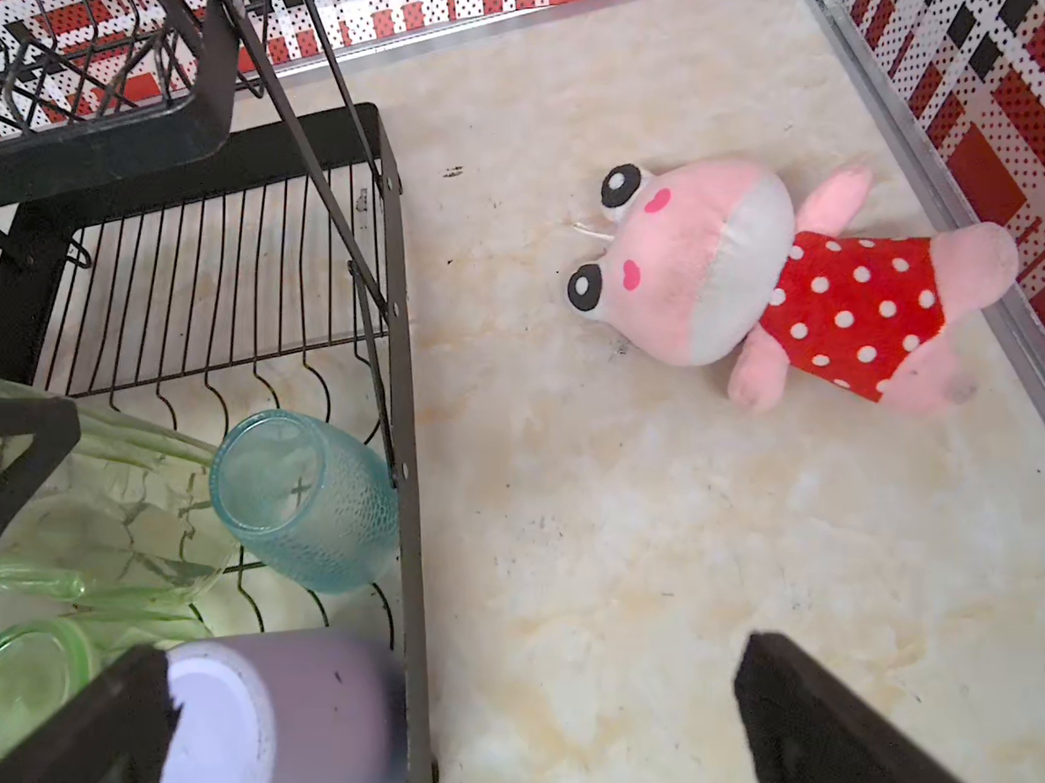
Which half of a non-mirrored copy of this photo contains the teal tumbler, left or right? left
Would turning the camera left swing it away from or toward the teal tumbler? toward
